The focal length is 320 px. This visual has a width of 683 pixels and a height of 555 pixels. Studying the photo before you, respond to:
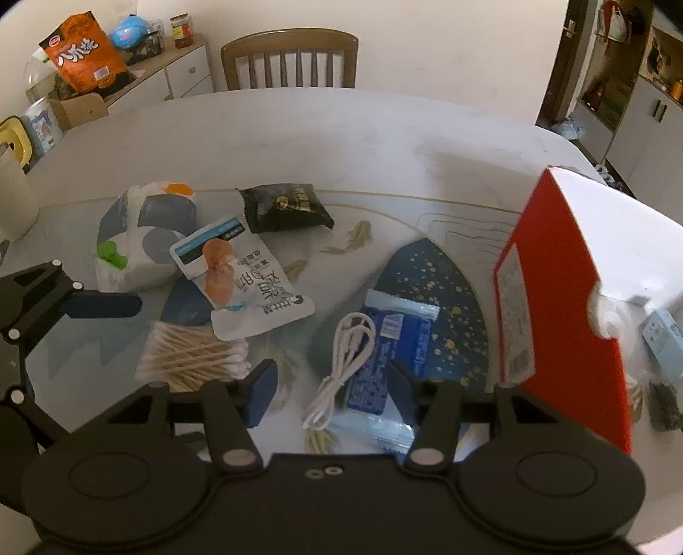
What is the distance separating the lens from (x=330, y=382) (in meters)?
0.170

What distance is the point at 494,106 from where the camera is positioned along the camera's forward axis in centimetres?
95.1

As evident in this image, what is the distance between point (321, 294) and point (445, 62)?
3.494ft

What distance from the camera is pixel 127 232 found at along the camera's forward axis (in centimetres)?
20.9

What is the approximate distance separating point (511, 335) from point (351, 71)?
39.32 inches

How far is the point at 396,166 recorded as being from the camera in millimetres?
304

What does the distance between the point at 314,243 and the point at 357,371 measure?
0.108m

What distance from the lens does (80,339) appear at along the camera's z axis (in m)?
0.182

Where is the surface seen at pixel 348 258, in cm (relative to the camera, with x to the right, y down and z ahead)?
(0.4, -2.2, 23.4)

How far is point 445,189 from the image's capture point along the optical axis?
0.953 feet

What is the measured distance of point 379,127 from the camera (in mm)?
350

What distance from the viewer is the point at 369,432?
0.158 m

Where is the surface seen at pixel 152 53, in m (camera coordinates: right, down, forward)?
(-0.699, -0.862, 0.750)

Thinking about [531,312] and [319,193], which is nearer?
[531,312]

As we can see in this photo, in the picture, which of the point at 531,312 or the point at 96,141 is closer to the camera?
the point at 531,312

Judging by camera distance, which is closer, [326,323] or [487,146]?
[326,323]

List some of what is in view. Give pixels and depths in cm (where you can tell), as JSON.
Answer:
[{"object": "dark packet", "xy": [664, 410]}, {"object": "blue wet-wipe packet", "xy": [410, 341], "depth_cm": 18.6}, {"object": "sideboard", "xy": [128, 81], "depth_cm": 51.8}, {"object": "wooden chair", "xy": [290, 40], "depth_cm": 76.8}, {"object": "small pale blue carton", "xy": [664, 337]}, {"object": "red box", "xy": [567, 299], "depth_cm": 12.4}]

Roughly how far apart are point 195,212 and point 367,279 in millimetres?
157
